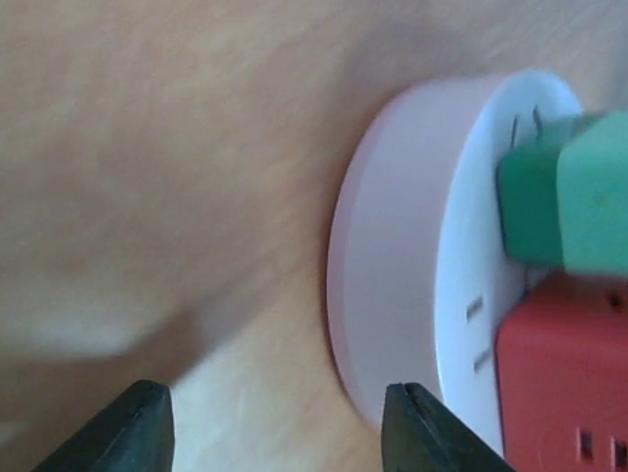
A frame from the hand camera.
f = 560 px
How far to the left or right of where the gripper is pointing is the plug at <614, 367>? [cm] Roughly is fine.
right by 6 centimetres

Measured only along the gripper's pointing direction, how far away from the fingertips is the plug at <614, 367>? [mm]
13 millimetres

